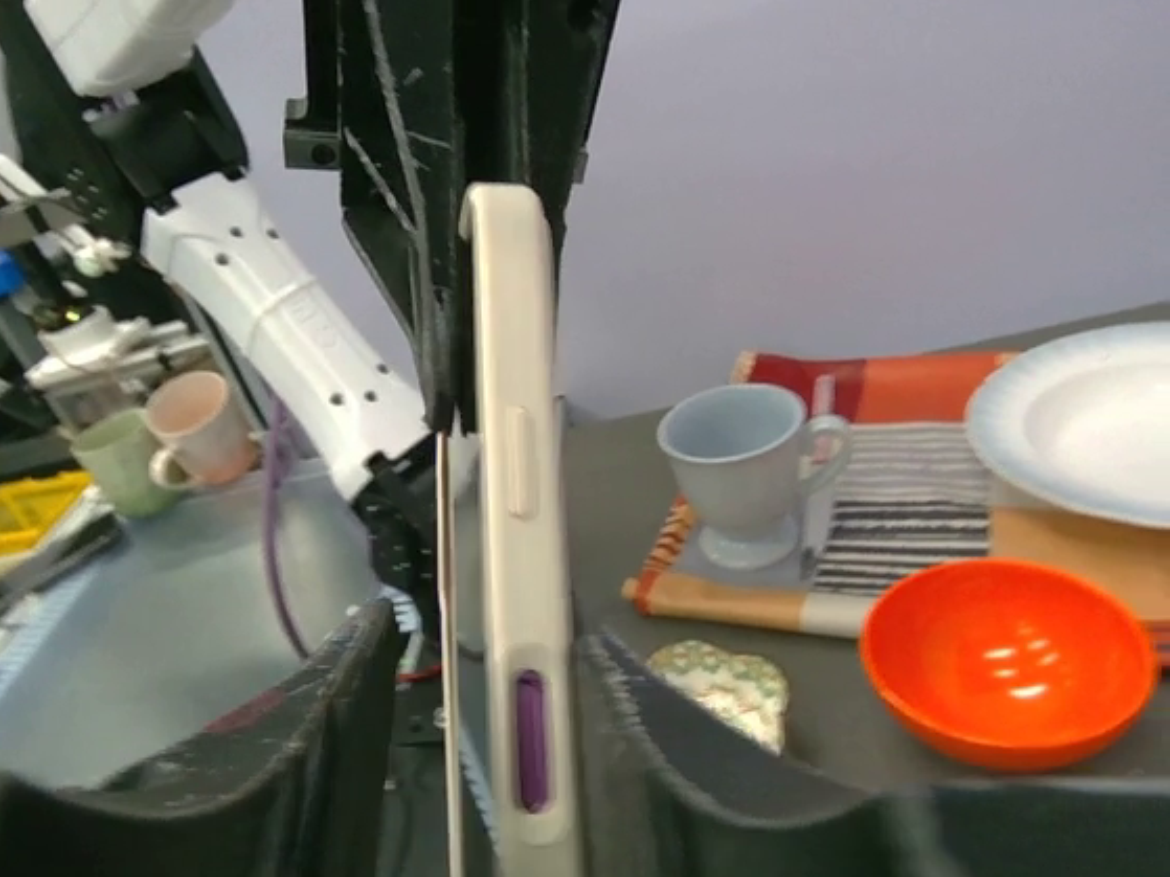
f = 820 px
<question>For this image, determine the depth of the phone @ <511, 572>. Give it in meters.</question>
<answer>Relative to the camera, the phone @ <511, 572> sits at a depth of 0.118 m.</answer>
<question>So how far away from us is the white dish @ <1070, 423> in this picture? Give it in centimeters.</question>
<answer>Looking through the camera, the white dish @ <1070, 423> is about 50.5 cm away.</answer>
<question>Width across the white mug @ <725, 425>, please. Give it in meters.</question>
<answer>The white mug @ <725, 425> has a width of 0.102 m.</answer>
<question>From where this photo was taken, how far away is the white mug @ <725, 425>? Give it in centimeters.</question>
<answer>The white mug @ <725, 425> is at a depth of 52.5 cm.</answer>
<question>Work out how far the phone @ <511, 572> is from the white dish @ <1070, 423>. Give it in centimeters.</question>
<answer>In the real scene, the phone @ <511, 572> and the white dish @ <1070, 423> are separated by 52.8 cm, point to point.</answer>
